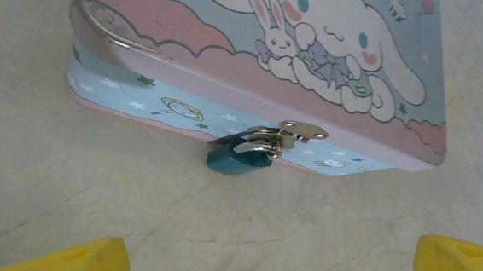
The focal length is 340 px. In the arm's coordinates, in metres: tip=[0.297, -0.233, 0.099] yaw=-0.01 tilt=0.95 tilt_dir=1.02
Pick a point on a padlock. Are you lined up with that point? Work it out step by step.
Padlock: at (239, 154)
Spot straight below the gripper: (170, 248)
Gap right in the picture ≈ 0.020 m
Gap up in the picture ≈ 0.041 m
Picture right, in the arm's axes = (cos(yaw), sin(yaw)) = (cos(-0.01), sin(-0.01)) = (1.000, -0.010)
Picture up, in the arm's axes = (-sin(yaw), cos(yaw)) = (0.010, 1.000)
Move = gap right * picture right + gap up * picture up = 0.020 * (1.000, -0.010) + 0.041 * (0.010, 1.000) = (0.020, 0.041) m
New position = tip + move = (0.297, -0.233) + (0.020, 0.041) = (0.317, -0.192) m
Length of the move = sqrt(0.020^2 + 0.041^2) = 0.046 m
Lined up (within 0.02 m)? 0.046 >= 0.02, so no
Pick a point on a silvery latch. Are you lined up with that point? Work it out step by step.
Silvery latch: at (297, 131)
Spot straight below the gripper: (170, 248)
Gap right in the picture ≈ 0.025 m
Gap up in the picture ≈ 0.044 m
Picture right, in the arm's axes = (cos(yaw), sin(yaw)) = (cos(-0.01), sin(-0.01)) = (1.000, -0.010)
Picture up, in the arm's axes = (-sin(yaw), cos(yaw)) = (0.010, 1.000)
Move = gap right * picture right + gap up * picture up = 0.025 * (1.000, -0.010) + 0.044 * (0.010, 1.000) = (0.025, 0.044) m
New position = tip + move = (0.297, -0.233) + (0.025, 0.044) = (0.322, -0.189) m
Length of the move = sqrt(0.025^2 + 0.044^2) = 0.051 m
Lined up (within 0.02 m)? 0.051 >= 0.02, so no
